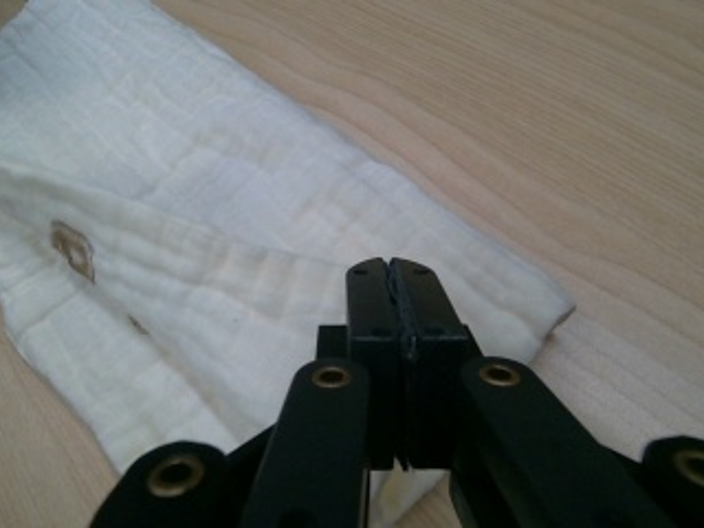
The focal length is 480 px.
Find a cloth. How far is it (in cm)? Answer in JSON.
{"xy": [174, 210], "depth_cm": 18.0}
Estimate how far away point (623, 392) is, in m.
0.133
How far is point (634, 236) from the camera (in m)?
0.156
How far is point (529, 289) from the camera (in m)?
0.122
